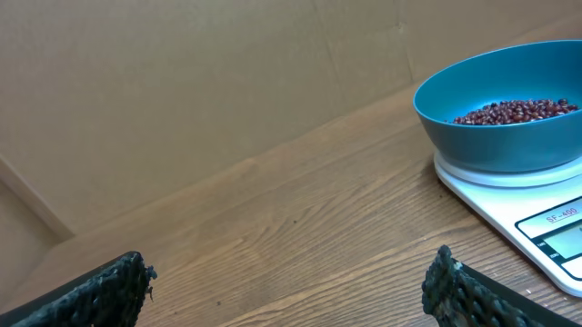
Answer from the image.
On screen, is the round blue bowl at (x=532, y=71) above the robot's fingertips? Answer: Yes.
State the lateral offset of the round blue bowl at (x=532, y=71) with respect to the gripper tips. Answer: Around 26.0 centimeters to the right.
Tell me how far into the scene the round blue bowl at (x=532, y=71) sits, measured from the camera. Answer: Looks like 31.5 centimeters.
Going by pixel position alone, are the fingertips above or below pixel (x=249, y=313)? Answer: The fingertips appear above pixel (x=249, y=313) in the 2D image.
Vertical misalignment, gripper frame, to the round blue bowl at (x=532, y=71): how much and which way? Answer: 2.4 centimeters up.
